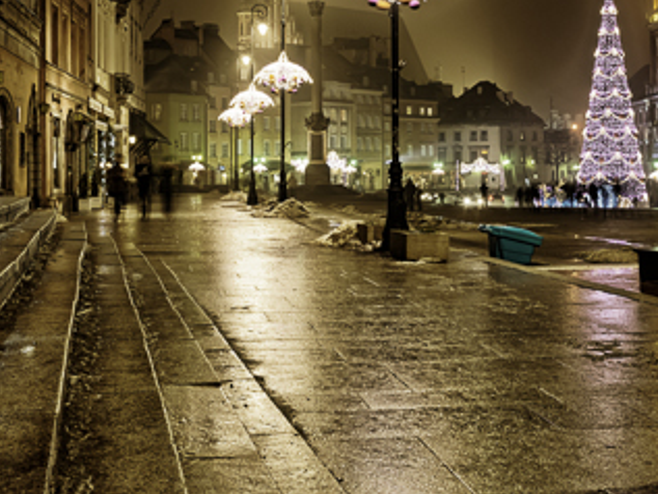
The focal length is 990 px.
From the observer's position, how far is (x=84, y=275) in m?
13.2

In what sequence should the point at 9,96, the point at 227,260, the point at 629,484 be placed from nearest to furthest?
the point at 629,484 < the point at 227,260 < the point at 9,96

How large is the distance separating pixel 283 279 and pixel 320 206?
92.3 feet

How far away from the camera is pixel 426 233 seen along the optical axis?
16.9m

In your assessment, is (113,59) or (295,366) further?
(113,59)

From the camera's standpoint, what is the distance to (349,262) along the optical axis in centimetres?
1606

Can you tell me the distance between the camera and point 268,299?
1140 centimetres

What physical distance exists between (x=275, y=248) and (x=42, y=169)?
19094 mm

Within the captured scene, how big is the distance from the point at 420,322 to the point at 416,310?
892mm

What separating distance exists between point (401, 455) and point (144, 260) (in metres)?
11.5

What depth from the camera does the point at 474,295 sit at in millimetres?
11741

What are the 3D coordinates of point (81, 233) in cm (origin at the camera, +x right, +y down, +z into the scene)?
(-508, -32, 2114)

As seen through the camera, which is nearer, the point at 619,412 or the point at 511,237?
the point at 619,412

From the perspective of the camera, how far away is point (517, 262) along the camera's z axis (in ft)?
52.7

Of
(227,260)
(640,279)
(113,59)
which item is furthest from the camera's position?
(113,59)

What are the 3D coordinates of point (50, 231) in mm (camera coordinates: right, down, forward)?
(-5168, -331, 19151)

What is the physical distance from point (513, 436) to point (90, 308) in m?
5.74

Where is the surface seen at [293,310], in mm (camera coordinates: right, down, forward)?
(-352, 647, 10566)

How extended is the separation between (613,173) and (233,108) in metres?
36.4

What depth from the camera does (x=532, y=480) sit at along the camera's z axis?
4643 millimetres

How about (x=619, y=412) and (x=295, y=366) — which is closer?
(x=619, y=412)

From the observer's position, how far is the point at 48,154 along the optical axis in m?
36.7

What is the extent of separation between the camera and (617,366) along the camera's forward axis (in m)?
7.36
